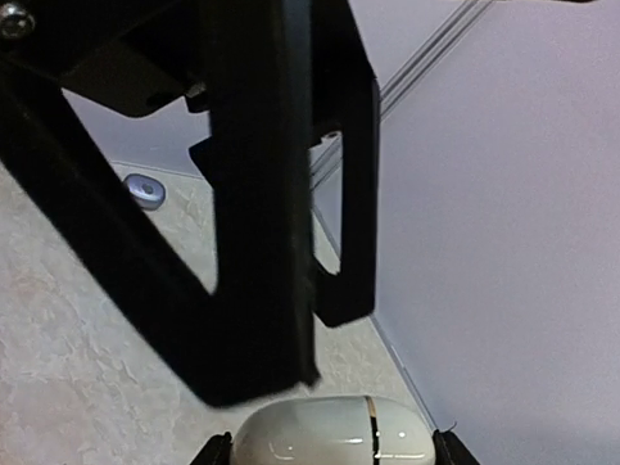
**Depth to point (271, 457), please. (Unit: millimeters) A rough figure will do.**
~72 millimetres

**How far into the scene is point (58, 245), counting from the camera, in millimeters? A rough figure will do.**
~438 millimetres

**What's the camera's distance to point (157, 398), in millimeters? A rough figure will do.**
~404 millimetres

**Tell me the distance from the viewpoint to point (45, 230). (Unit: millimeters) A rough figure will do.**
~439 millimetres

